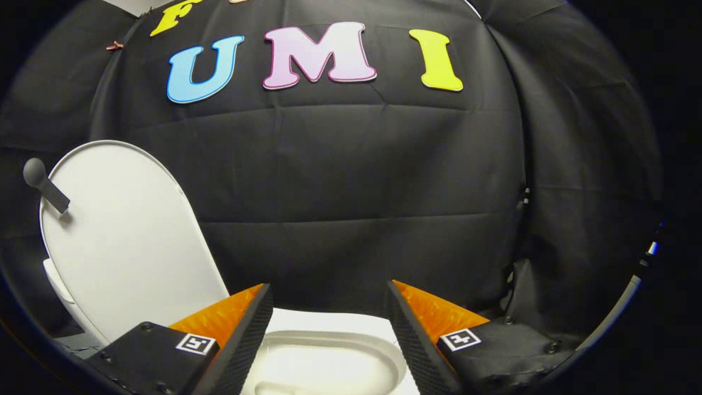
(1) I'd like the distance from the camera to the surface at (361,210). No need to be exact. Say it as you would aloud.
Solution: Six hundred seventy-six millimetres.
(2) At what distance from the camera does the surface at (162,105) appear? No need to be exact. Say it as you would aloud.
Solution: Five hundred eighty-one millimetres.
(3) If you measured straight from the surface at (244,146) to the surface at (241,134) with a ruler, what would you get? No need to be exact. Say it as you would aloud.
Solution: Forty-six millimetres.
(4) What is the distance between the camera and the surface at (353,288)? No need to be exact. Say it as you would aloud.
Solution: Six hundred ninety-four millimetres.
